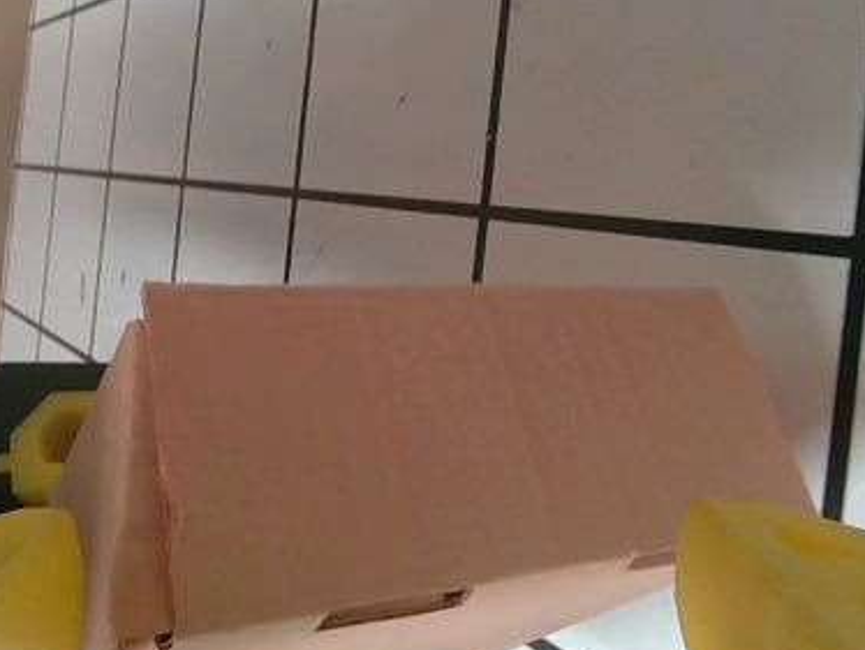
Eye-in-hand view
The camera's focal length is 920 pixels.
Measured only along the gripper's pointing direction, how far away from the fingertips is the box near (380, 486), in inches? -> 0.7
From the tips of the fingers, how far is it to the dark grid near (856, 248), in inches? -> 4.5
